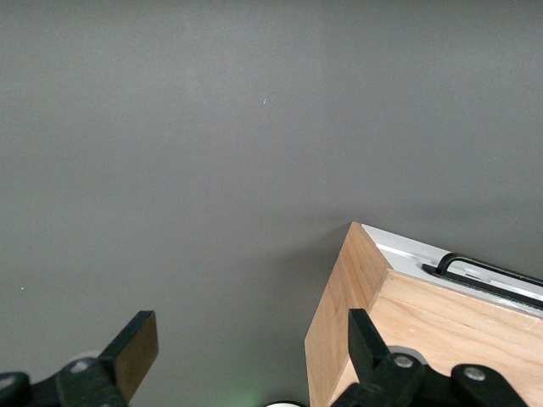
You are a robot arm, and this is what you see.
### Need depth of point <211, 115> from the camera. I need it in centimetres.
54.6cm

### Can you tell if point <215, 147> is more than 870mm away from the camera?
no

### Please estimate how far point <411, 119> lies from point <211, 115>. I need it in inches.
13.0in

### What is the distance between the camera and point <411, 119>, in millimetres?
539mm

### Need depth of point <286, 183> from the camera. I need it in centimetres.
56.9cm

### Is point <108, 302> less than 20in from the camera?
no

